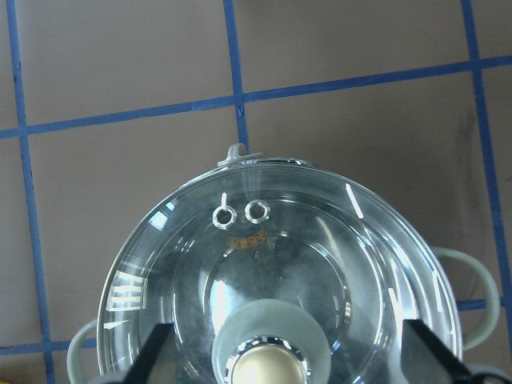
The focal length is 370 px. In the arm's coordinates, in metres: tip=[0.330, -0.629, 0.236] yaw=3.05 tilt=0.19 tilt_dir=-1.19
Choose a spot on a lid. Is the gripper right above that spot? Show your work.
Lid: pixel (267, 254)
Going straight down, the gripper lands at: (287, 299)
Offset right in the image ≈ -0.019 m
Offset up in the image ≈ 0.017 m
Image right, in the arm's axes = (cos(yaw), sin(yaw)) = (cos(3.05), sin(3.05)) = (-0.996, 0.091)
Image up, in the arm's axes = (-sin(yaw), cos(yaw)) = (-0.091, -0.996)
Move = offset right × image right + offset up × image up = -0.019 × (-0.996, 0.091) + 0.017 × (-0.091, -0.996) = (0.017, -0.019) m
Goal = tip + move = (0.330, -0.629) + (0.017, -0.019) = (0.347, -0.648) m
Distance to move = √(0.017² + (-0.019)²) = 0.025 m
Lined up (within 0.02 m)? 0.025 ≥ 0.02, so no
